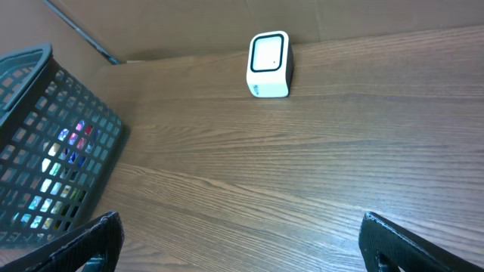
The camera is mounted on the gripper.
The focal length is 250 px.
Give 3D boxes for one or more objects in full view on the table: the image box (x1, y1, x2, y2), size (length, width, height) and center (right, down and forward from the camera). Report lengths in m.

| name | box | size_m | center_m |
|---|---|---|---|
| white cube device | [247, 31, 293, 97] | [0.114, 0.091, 0.089] | [0.067, -0.150, 0.545] |

